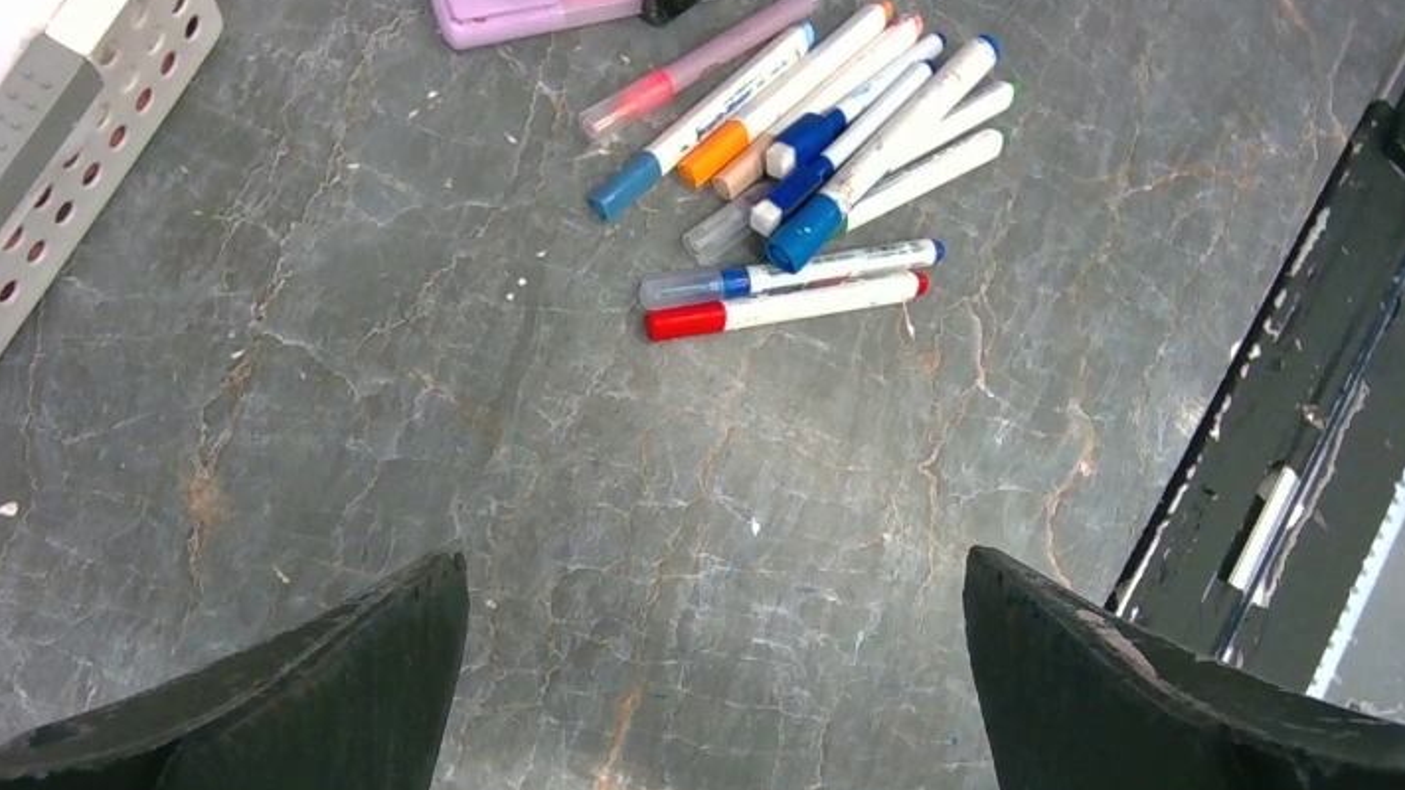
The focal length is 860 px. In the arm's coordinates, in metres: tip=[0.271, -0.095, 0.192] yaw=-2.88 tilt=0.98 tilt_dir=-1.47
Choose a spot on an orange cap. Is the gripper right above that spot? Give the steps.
Orange cap: pixel (718, 149)
Where the gripper would land: (604, 549)
Gap right in the image ≈ 0.043 m
Gap up in the image ≈ 0.158 m
Image right, in the arm's axes = (cos(yaw), sin(yaw)) = (cos(-2.88), sin(-2.88)) = (-0.966, -0.259)
Image up, in the arm's axes = (-sin(yaw), cos(yaw)) = (0.259, -0.966)
Move = gap right · image right + gap up · image up = 0.043 · (-0.966, -0.259) + 0.158 · (0.259, -0.966) = (-0.001, -0.164) m
Goal = tip + move = (0.271, -0.095) + (-0.001, -0.164) = (0.270, -0.259) m
Length of the move = √((-0.001)² + (-0.164)²) = 0.164 m
Lined up (within 0.02 m)? 0.164 ≥ 0.02, so no
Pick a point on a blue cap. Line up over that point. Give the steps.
Blue cap: pixel (631, 182)
Where the gripper would land: (604, 549)
Gap right in the image ≈ 0.009 m
Gap up in the image ≈ 0.141 m
Image right, in the arm's axes = (cos(yaw), sin(yaw)) = (cos(-2.88), sin(-2.88)) = (-0.966, -0.259)
Image up, in the arm's axes = (-sin(yaw), cos(yaw)) = (0.259, -0.966)
Move = gap right · image right + gap up · image up = 0.009 · (-0.966, -0.259) + 0.141 · (0.259, -0.966) = (0.028, -0.139) m
Goal = tip + move = (0.271, -0.095) + (0.028, -0.139) = (0.299, -0.234) m
Length of the move = √(0.028² + (-0.139)²) = 0.142 m
Lined up to begin with (within 0.02 m)? 0.142 ≥ 0.02, so no
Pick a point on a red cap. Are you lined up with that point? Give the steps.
Red cap: pixel (694, 320)
Where the gripper would land: (604, 549)
Gap right in the image ≈ 0.033 m
Gap up in the image ≈ 0.088 m
Image right, in the arm's axes = (cos(yaw), sin(yaw)) = (cos(-2.88), sin(-2.88)) = (-0.966, -0.259)
Image up, in the arm's axes = (-sin(yaw), cos(yaw)) = (0.259, -0.966)
Move = gap right · image right + gap up · image up = 0.033 · (-0.966, -0.259) + 0.088 · (0.259, -0.966) = (-0.009, -0.094) m
Goal = tip + move = (0.271, -0.095) + (-0.009, -0.094) = (0.262, -0.189) m
Length of the move = √((-0.009)² + (-0.094)²) = 0.094 m
Lined up (within 0.02 m)? 0.094 ≥ 0.02, so no
